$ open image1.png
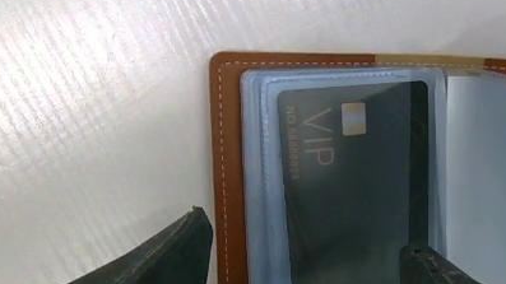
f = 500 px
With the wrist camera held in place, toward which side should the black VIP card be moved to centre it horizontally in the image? Left.
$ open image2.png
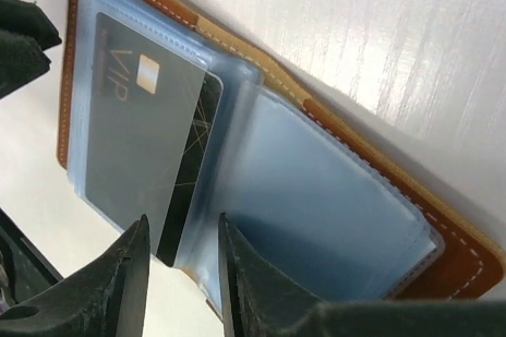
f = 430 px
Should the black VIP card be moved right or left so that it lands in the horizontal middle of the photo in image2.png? Right.
